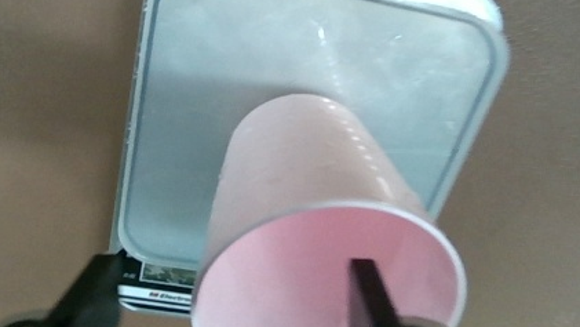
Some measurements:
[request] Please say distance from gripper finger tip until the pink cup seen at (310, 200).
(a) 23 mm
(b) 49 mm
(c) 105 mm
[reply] b
